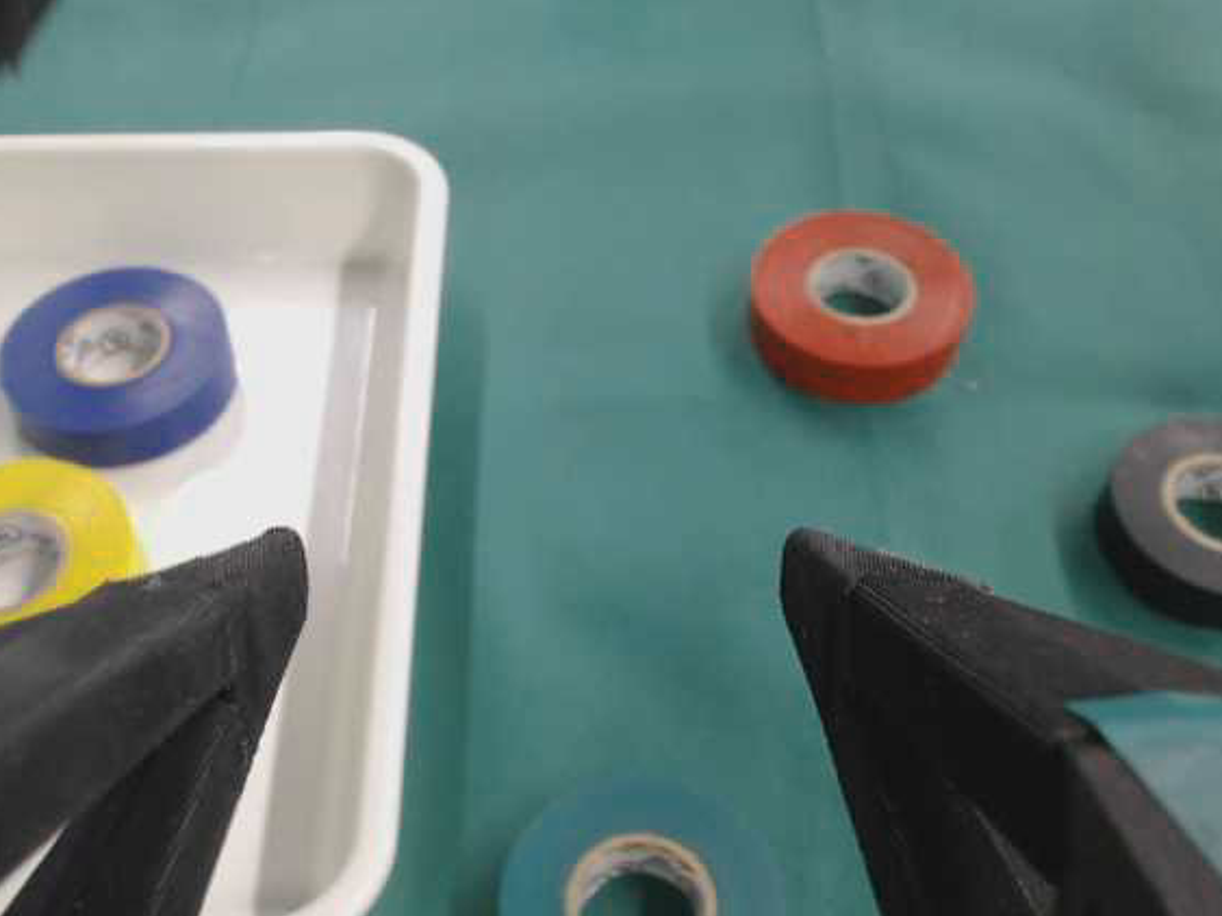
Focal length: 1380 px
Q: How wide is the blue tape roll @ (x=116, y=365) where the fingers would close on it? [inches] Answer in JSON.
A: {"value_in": 2.9}
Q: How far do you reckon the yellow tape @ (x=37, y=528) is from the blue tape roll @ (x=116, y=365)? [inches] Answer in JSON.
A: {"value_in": 2.9}
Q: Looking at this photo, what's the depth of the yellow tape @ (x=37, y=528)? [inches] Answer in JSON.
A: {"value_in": 16.5}
